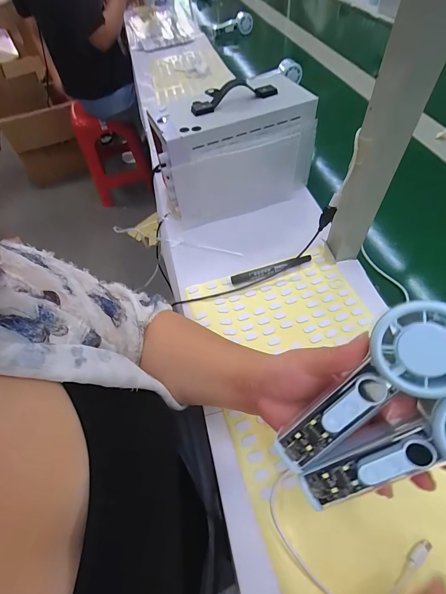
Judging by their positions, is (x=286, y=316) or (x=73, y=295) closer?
(x=73, y=295)

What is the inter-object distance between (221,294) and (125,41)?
1.413m

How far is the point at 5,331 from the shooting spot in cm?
18.6

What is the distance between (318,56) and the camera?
107.5 cm

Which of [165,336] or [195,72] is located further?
[195,72]

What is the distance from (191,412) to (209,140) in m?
0.442

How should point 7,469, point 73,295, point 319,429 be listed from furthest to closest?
point 73,295, point 319,429, point 7,469

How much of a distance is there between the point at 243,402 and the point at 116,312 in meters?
0.157

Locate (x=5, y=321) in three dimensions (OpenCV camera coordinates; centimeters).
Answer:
(-14.0, 1.6, 18.9)

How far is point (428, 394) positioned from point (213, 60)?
113.4cm

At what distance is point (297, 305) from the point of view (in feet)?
1.410

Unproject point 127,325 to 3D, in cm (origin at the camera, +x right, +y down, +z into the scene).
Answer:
(-10.4, 3.2, 31.9)

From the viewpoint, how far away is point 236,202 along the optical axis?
1.753 ft

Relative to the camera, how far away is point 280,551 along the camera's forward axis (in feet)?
0.926

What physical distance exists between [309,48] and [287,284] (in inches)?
42.54

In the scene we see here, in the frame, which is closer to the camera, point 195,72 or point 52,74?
point 195,72

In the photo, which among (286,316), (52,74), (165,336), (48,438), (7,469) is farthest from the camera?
(52,74)

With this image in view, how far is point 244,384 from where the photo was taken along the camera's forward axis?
27.5 cm

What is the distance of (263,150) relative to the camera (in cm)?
46.6

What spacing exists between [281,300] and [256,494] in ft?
0.806

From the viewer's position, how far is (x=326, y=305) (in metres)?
0.423

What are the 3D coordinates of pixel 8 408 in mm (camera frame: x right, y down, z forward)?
(-130, 68, 177)

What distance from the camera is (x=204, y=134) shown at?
0.445 m
